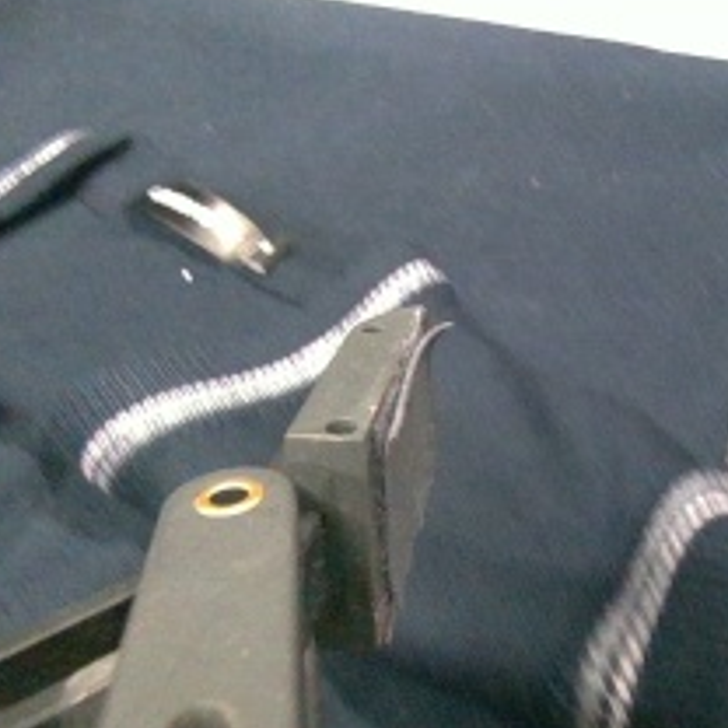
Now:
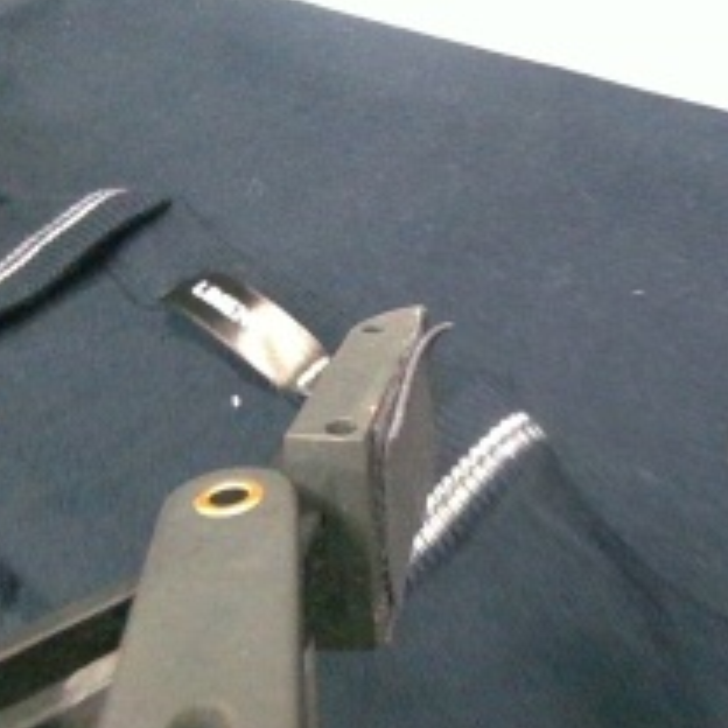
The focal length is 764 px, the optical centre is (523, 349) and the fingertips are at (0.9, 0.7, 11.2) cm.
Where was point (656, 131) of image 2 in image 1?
[553, 60]
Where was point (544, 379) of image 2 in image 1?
[451, 250]
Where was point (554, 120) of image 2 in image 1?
[465, 59]
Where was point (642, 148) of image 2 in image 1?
[540, 73]
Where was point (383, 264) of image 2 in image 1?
[318, 177]
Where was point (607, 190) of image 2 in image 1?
[509, 108]
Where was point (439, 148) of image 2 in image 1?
[367, 88]
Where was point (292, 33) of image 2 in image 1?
[242, 11]
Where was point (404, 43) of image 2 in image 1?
[339, 11]
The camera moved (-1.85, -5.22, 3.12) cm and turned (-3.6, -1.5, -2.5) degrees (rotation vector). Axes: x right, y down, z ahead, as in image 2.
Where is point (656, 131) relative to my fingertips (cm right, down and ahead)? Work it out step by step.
Same point in image 1: (553, 60)
Lens distortion: small
Without the rotation = (553, 60) rotated by (3.6, 1.5, 2.5) degrees = (588, 5)
Shift in y = 5 − 131 = -126 px
Pixels from centre = 5 − 349 = -344 px
Depth = (focal length × move down − pixels from centre × move ahead) ÷ shift = (764 × (-5.22) − (-344) × 3.12) ÷ (-126) = (-3988.08 − (-1073.28)) ÷ (-126) = -2914.8 ÷ (-126) = 23.1 cm
Right of the camera = (x − centre x) × depth ÷ focal length = (656 − 523) × 23.1 ÷ 764 = 4.0 cm
Down from the camera = (y − centre y) × depth ÷ focal length = (131 − 349) × 23.1 ÷ 764 = -6.6 cm
From the fingertips = (right, down, depth) − fingertips = (4.0, -6.6, 23.1) − (0.9, 0.7, 11.2) = (3.1, -7.3, 11.9) cm
Between the fingers? no
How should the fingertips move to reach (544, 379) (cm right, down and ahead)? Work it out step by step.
Same point in image 1: (451, 250)
Lens distortion: small
Without the rotation = (451, 250) rotated by (3.6, 1.5, 2.5) degrees = (476, 198)
Shift in y = 198 − 379 = -181 px
Pixels from centre = 198 − 349 = -151 px
Depth = (focal length × move down − pixels from centre × move ahead) ÷ shift = (764 × (-5.22) − (-151) × 3.12) ÷ (-181) = (-3988.08 − (-471.12)) ÷ (-181) = -3516.96 ÷ (-181) = 19.4 cm
Right of the camera = (x − centre x) × depth ÷ focal length = (544 − 523) × 19.4 ÷ 764 = 0.5 cm
Down from the camera = (y − centre y) × depth ÷ focal length = (379 − 349) × 19.4 ÷ 764 = 0.8 cm
From the fingertips = (right, down, depth) − fingertips = (0.5, 0.8, 19.4) − (0.9, 0.7, 11.2) = (-0.4, 0.1, 8.2) cm
Between the fingers? no
